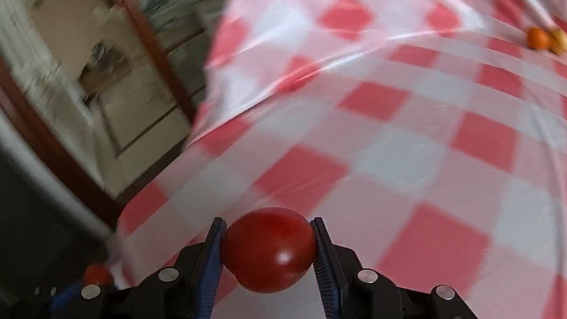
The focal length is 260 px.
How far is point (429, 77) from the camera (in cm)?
22.9
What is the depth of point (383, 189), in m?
0.164
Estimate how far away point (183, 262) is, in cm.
8.5
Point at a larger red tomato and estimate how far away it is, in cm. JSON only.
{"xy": [269, 246], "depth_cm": 9.4}
